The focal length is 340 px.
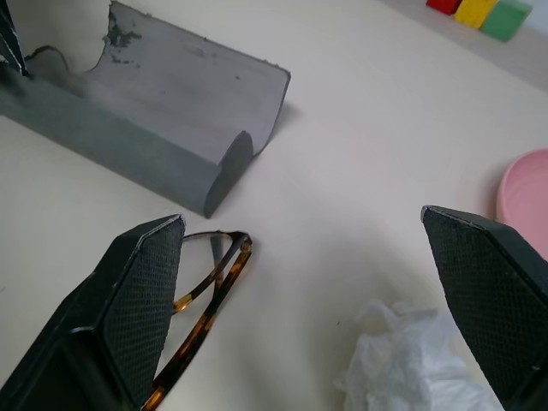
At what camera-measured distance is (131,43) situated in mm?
259

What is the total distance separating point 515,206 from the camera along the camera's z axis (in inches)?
9.06

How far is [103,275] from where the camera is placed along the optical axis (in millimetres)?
64

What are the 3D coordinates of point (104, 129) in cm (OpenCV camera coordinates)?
(-9.2, -4.2, 18.6)

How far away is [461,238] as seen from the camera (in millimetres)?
82

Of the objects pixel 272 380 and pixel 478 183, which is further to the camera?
pixel 478 183

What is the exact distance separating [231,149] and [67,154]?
10.4 centimetres

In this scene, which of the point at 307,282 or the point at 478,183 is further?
the point at 478,183

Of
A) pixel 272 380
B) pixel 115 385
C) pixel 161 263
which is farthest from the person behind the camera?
pixel 272 380

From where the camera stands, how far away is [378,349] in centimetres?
13.7

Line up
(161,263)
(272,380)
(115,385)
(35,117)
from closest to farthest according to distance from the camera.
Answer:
(115,385) → (161,263) → (272,380) → (35,117)

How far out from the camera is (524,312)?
0.061 meters

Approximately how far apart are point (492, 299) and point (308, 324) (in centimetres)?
10.5

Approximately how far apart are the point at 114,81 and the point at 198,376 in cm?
21.7

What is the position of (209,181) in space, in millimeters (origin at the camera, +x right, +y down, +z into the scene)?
(-33, -13, 185)

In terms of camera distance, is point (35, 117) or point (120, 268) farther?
point (35, 117)

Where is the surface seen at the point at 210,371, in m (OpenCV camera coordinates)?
(-0.026, 0.072, 0.144)

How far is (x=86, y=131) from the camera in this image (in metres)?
0.189

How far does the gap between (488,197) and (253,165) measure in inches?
6.69

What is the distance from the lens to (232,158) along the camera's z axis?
0.201 metres

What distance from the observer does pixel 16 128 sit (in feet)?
0.699

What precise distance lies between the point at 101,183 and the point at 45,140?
0.052 meters

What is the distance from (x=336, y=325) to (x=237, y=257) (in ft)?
0.198
